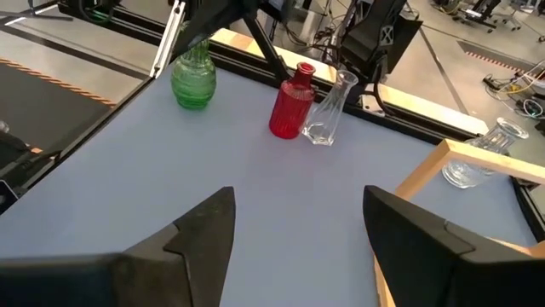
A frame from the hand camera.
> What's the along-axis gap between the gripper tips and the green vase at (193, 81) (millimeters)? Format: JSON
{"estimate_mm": 351}
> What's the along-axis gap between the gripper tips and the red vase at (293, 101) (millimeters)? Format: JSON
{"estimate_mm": 342}
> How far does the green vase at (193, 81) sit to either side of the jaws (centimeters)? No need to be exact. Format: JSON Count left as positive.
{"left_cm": 13}
